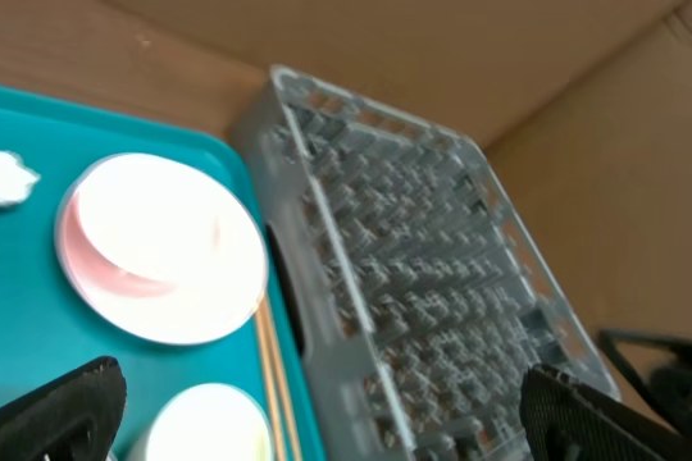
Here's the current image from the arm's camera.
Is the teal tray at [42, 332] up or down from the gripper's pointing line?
down
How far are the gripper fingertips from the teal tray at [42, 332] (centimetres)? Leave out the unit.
28.4
